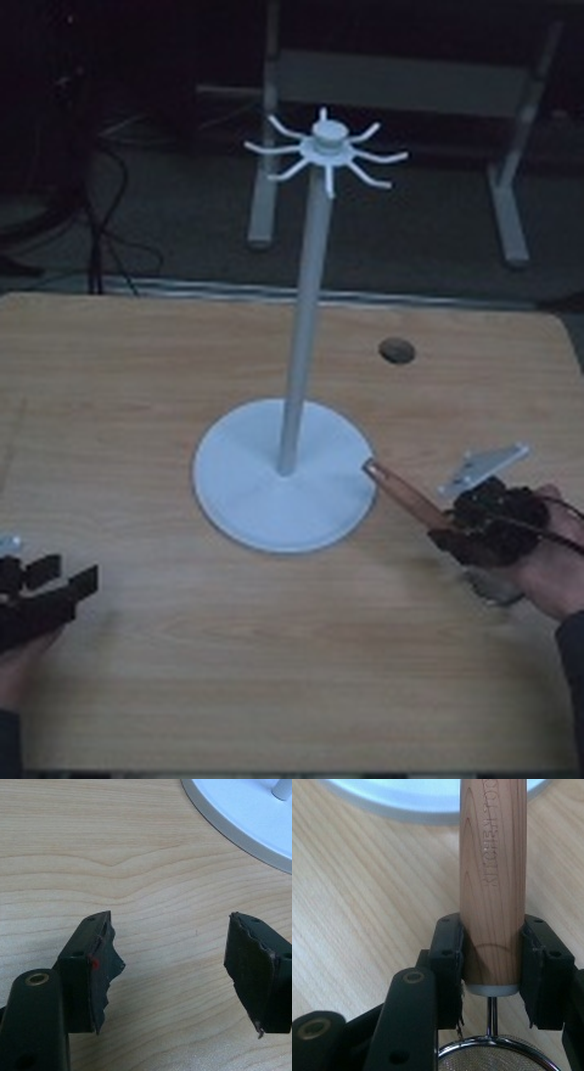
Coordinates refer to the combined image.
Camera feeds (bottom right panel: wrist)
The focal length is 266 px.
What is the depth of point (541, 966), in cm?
7.5
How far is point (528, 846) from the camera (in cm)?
17.0
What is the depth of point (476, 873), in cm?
9.2
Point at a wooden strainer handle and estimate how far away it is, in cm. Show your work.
Location: (494, 870)
Opposite edges: (460, 887), (524, 887)
Span in pixels = 524 - 460 = 64 px
Actual span ~ 2.3 cm
Distance = focal length * actual span / span in pixels = 266 * 2.3 / 64 = 9.6 cm
